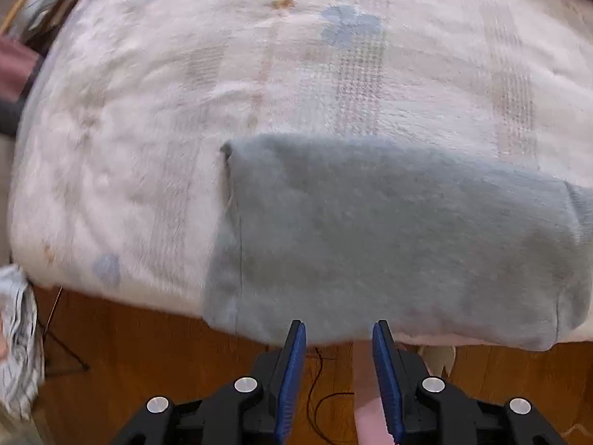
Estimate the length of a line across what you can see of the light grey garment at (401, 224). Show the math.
Real size: about 19.7 cm
Edges: (397, 330), (405, 145)
Size in the image = sqrt((405 - 397)^2 + (330 - 145)^2) = 185 px
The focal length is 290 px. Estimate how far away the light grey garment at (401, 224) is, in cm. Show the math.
Distance = focal length * real size / size in the image = 290 * 19.7 / 185 = 30.9 cm
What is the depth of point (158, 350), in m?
0.931
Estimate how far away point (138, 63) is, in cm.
29.7
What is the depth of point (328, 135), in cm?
29.4
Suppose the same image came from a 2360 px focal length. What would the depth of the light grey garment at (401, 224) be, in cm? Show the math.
Distance = focal length * real size / size in the image = 2360 * 19.7 / 185 = 251.3 cm
